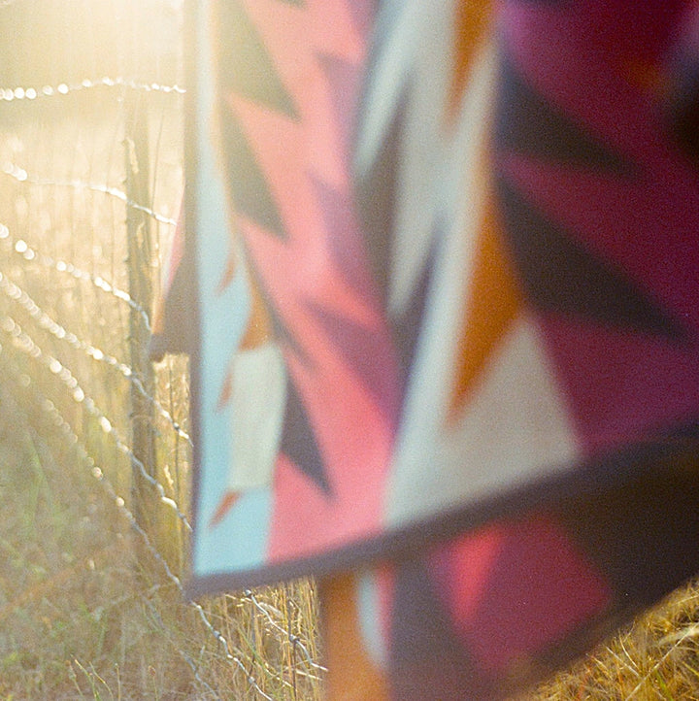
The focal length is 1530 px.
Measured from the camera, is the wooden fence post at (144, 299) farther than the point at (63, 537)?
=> No
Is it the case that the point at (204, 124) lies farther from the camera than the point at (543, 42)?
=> Yes
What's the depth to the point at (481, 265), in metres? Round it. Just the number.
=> 1.7
